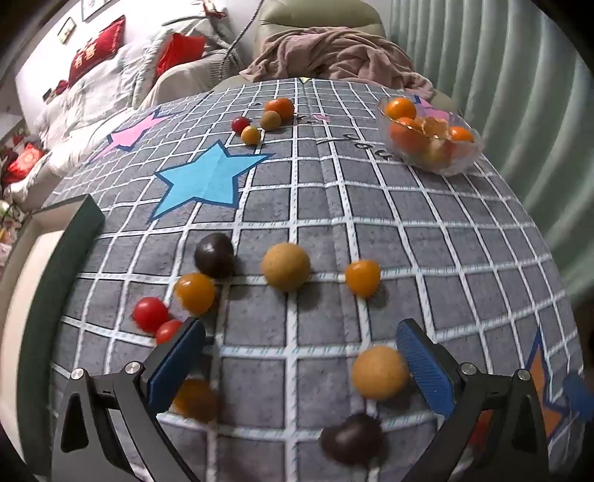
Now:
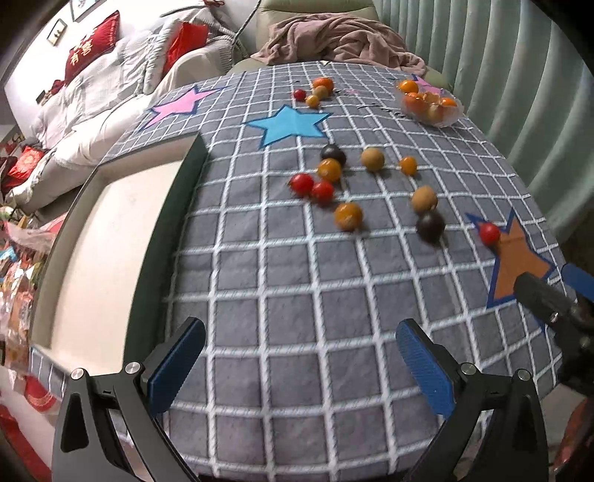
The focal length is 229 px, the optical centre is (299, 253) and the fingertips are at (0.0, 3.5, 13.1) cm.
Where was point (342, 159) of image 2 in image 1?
[224, 270]
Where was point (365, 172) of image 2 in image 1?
[270, 291]
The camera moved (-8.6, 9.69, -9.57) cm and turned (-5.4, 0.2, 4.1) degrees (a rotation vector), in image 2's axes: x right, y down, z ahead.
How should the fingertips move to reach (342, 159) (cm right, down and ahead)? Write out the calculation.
In image 1: (224, 270)
Lens distortion: small
With the camera's turn undone = (224, 270) rotated by (5.4, -0.2, -4.1) degrees = (224, 254)
Parallax in x = 224 - 342 = -118 px
Pixels from centre = 224 - 299 = -75 px
Depth = (focal length · move right - pixels from centre · move ahead) / parallax = (229 · (-8.6) - (-75) · (-9.57)) / (-118) = (-1969.4 - 717.75) / (-118) = -2687.15 / (-118) = 22.8 cm
Right of the camera ≈ 4.6 cm
Down from the camera ≈ -10.0 cm
From the fingertips = (right, down, depth) - fingertips = (4.6, -10.0, 22.8) - (0.0, 3.5, 13.1) = (4.6, -13.5, 9.7) cm
Would closing now pinch that exact spot? no
